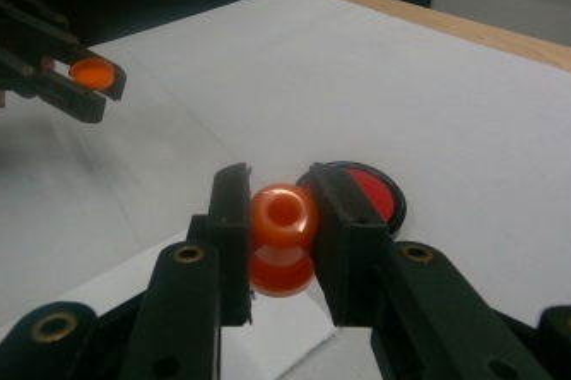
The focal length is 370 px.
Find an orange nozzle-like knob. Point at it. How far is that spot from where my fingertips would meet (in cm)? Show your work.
Where the fingertips would meet: pixel (276, 202), depth ~ 11.2 cm
Orange nozzle-like knob: pixel (89, 71), depth ~ 23.9 cm
Ahead = object depth - fingertip depth = 23.9 - 11.2 = 12.7 cm
Right of the fingertips ~ -11.0 cm
Down from the fingertips ~ -7.6 cm
Total distance = sqrt(ahead**2 + right**2 + down**2) = sqrt(12.7**2 + (-11.0)**2 + (-7.6)**2) = 18.4 cm
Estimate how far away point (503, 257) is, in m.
0.200
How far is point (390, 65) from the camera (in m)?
0.370
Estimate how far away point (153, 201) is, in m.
0.263
